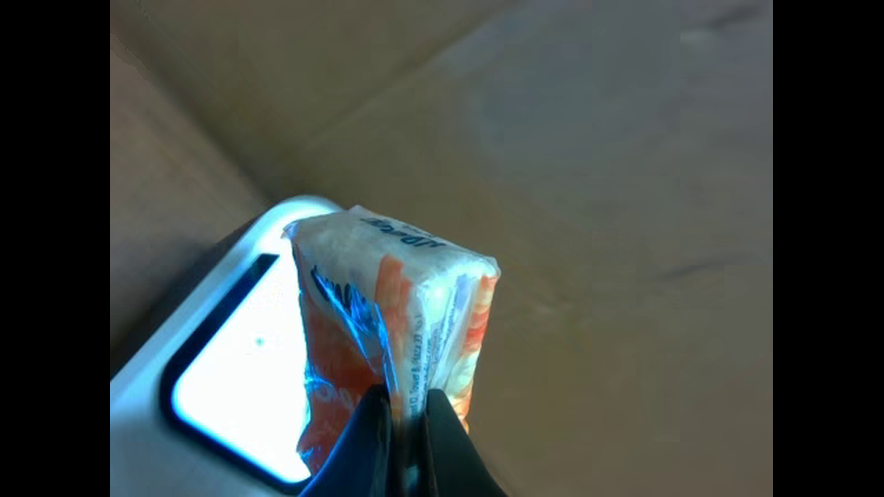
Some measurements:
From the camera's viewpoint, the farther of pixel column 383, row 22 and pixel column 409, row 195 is pixel column 409, row 195.
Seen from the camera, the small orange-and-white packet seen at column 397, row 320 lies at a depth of 81 millimetres.
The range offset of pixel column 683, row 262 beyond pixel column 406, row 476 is 136 millimetres.
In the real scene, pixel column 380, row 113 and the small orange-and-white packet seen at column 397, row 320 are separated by 157 millimetres, point to point.
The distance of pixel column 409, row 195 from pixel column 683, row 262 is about 136 millimetres.
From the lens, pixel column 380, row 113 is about 215 millimetres away.
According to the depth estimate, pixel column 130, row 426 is 117 millimetres from the camera.
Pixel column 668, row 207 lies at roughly 201 millimetres from the camera.
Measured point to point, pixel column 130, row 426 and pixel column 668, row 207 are 213 millimetres apart.
